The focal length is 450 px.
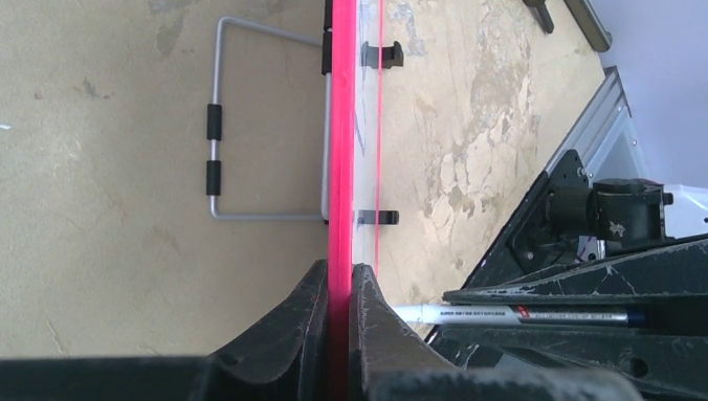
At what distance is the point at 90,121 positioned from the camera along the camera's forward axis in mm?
294

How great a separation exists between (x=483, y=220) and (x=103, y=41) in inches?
16.50

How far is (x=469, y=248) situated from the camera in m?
0.521

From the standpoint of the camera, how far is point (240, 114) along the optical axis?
0.353 m

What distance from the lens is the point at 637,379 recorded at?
17.2cm

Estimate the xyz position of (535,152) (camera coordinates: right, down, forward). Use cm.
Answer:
(24.5, -6.5, 59.8)

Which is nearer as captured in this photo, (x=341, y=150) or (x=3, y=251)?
(x=341, y=150)

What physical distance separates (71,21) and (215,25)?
0.093 meters

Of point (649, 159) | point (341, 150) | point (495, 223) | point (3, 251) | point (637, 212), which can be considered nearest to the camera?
point (341, 150)

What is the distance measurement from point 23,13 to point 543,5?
559 millimetres

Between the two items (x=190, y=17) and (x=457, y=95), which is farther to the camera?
(x=457, y=95)

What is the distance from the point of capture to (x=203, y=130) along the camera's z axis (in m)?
0.337

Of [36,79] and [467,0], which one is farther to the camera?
[467,0]

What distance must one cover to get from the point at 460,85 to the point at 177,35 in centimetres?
30.7

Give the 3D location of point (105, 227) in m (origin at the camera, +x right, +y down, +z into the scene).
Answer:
(-0.164, 0.018, 0.300)

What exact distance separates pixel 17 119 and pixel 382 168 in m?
0.287

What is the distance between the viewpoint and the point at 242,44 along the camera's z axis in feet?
1.156

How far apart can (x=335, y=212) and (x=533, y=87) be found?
22.02 inches

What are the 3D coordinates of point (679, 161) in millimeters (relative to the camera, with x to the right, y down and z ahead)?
(565, -67, 756)

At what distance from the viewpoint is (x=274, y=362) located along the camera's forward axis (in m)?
0.071

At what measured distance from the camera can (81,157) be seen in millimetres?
291

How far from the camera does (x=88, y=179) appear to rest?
294mm

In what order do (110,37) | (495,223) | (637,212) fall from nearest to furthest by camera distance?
(110,37) → (637,212) → (495,223)
